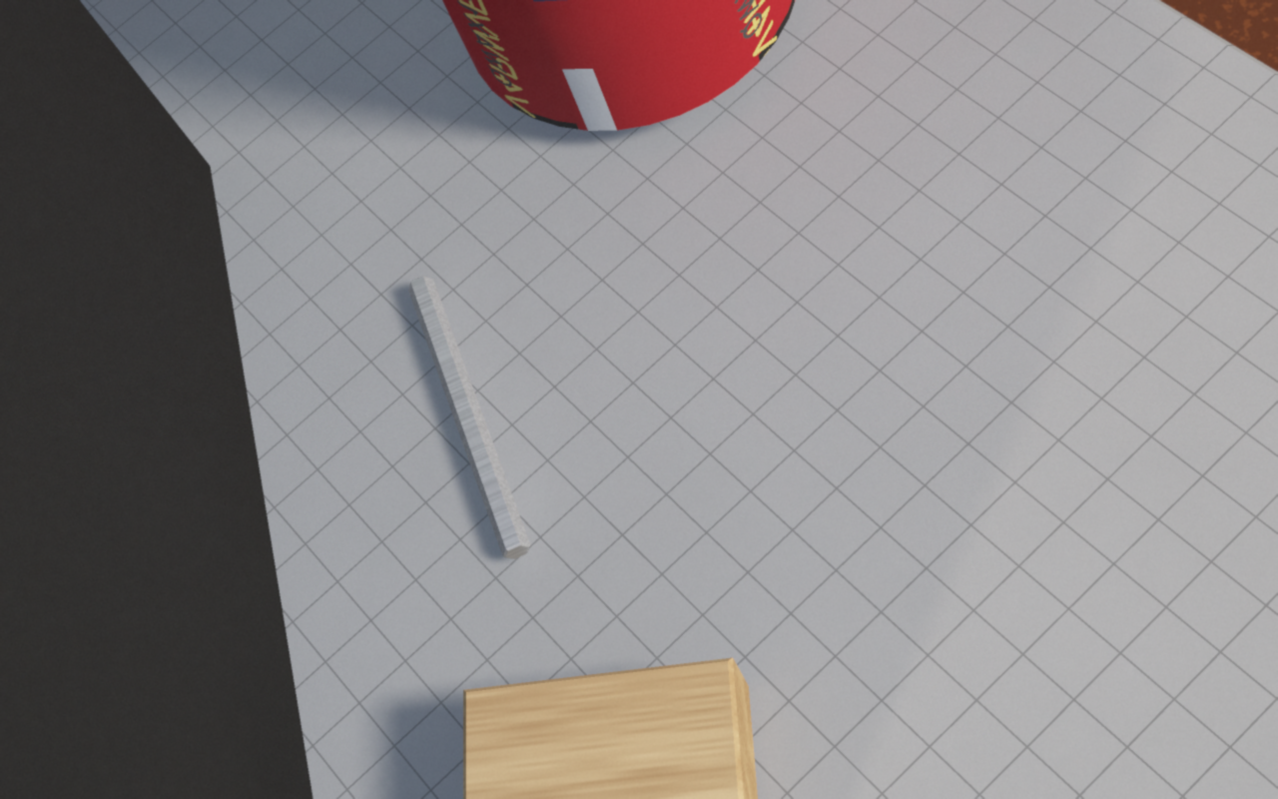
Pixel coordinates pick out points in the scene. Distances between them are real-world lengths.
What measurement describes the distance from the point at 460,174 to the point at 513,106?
1.7 cm

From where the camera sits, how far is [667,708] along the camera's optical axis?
0.251 m

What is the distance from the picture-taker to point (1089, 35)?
309mm

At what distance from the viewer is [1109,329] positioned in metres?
0.281

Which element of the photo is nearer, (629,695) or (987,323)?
(629,695)

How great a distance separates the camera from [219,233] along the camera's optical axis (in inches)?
13.14

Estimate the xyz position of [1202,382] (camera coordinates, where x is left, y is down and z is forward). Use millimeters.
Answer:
(-94, -3, 273)

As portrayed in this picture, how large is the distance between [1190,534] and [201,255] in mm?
189

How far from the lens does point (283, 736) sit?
0.271 m

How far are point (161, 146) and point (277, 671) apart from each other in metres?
0.107

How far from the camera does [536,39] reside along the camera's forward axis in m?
0.295

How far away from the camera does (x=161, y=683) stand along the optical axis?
9.10 inches

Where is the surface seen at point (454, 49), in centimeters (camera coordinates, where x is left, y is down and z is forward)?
(3.9, -7.4, 34.4)

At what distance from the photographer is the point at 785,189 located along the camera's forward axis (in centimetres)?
30.9

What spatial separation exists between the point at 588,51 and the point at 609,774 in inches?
5.08

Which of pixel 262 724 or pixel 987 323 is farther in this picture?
pixel 987 323

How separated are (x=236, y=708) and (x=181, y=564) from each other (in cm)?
2.4

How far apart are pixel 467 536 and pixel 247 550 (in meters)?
0.038

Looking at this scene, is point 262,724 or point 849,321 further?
point 849,321

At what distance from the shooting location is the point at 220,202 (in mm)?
339

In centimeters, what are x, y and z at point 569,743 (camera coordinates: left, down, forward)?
(1.1, 5.3, 25.2)
